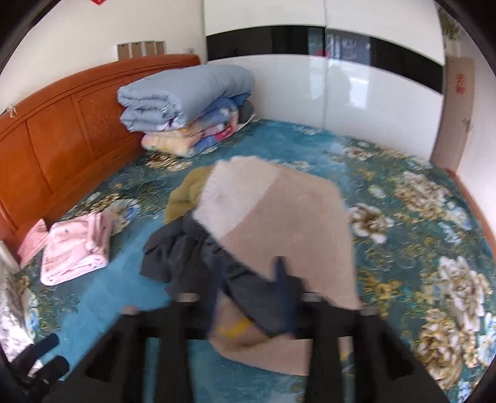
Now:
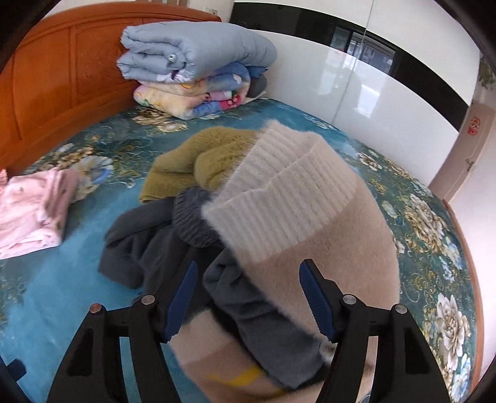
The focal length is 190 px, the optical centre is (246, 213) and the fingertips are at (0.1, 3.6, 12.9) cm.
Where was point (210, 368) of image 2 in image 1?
[216, 322]
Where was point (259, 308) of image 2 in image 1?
[240, 268]
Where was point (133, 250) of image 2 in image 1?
[162, 255]
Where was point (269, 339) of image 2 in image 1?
[251, 289]
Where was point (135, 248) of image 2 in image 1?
[164, 253]
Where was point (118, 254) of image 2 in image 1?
[153, 259]
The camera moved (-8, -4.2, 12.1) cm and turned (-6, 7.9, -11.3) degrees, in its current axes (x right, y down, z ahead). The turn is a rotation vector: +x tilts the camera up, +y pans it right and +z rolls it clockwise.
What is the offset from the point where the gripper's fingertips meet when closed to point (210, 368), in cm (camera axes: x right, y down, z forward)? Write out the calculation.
In image 1: (216, 322)
Lens distortion: too large to triangulate
Depth ≈ 16.1 cm
Right of the camera ≈ -4.1 cm
Down from the camera ≈ 17.8 cm
From the fingertips = (right, down, depth) − fingertips = (-4.1, 17.8, 16.1) − (0.1, 3.6, 12.9) = (-4.2, 14.2, 3.2) cm
If I closed now, would that point be between the fingertips? no
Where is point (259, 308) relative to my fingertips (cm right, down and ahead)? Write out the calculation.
In image 1: (240, 268)
Lens distortion: too large to triangulate
Depth ≈ 16.4 cm
Right of the camera ≈ 1.2 cm
Down from the camera ≈ 9.1 cm
From the fingertips = (right, down, depth) − fingertips = (1.2, 9.1, 16.4) − (0.1, 3.6, 12.9) = (1.1, 5.5, 3.5) cm
If I closed now, would that point be between the fingertips? no
